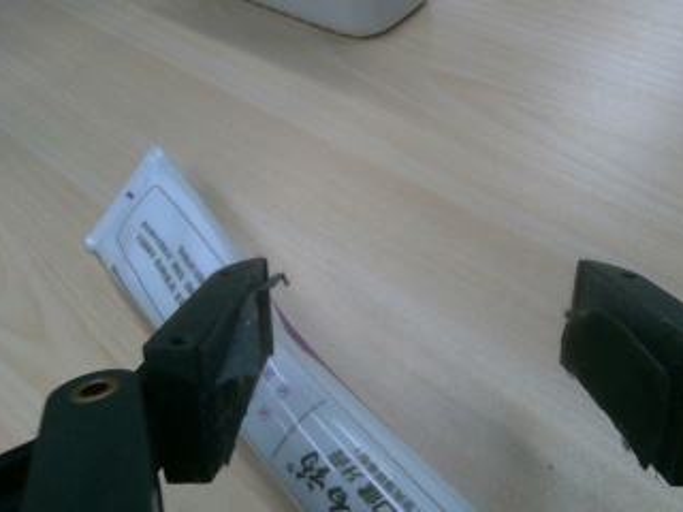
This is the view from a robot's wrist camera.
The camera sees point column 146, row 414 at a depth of 6.2 cm.
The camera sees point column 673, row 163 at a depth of 17.6 cm.
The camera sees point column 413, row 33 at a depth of 24.6 cm.
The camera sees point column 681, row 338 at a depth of 6.5 cm.
